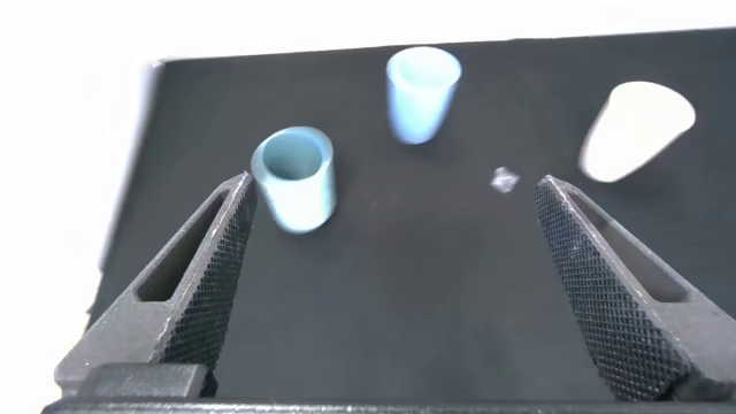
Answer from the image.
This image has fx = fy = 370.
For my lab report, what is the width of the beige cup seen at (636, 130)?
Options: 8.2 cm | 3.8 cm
8.2 cm

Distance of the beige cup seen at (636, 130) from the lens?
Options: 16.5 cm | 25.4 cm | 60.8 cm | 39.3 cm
39.3 cm

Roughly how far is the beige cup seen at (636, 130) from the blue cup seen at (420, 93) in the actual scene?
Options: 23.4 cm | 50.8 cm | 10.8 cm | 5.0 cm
23.4 cm

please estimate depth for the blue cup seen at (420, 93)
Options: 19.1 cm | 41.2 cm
41.2 cm

